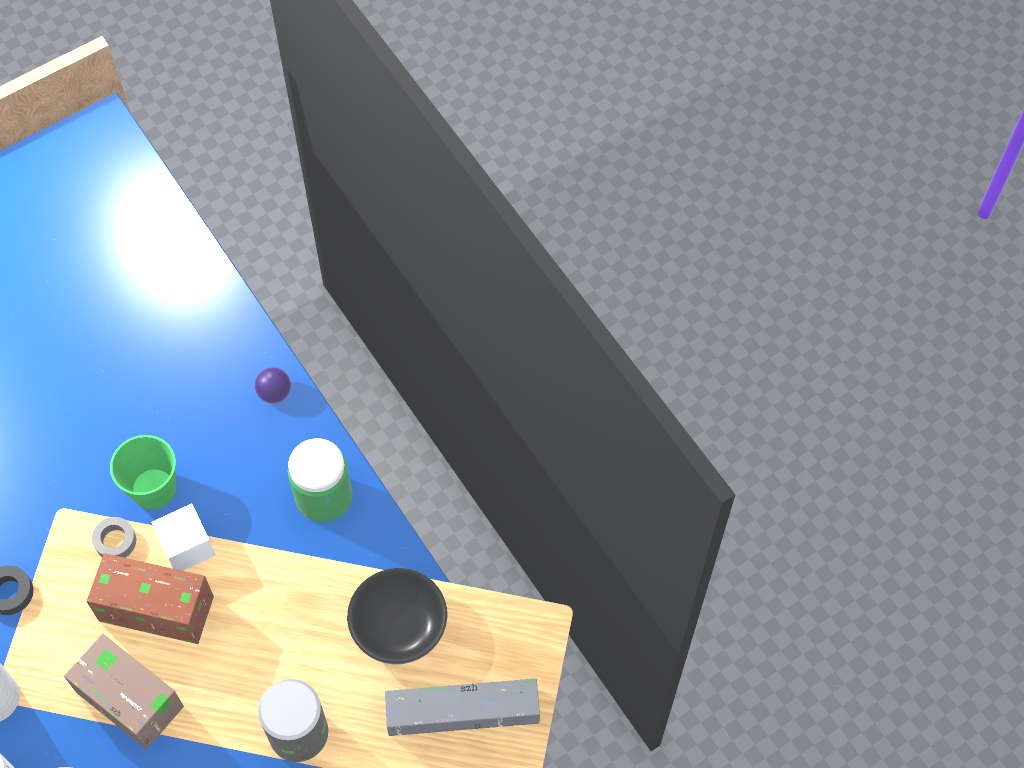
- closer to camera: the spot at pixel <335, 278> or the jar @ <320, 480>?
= jar @ <320, 480>
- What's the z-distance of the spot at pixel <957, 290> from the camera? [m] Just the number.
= 3.46
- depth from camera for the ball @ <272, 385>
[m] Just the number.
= 2.34
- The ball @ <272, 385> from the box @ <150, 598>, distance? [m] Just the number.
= 0.34
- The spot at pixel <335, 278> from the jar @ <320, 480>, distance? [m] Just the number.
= 1.17
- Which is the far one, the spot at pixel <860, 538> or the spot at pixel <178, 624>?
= spot at pixel <860, 538>
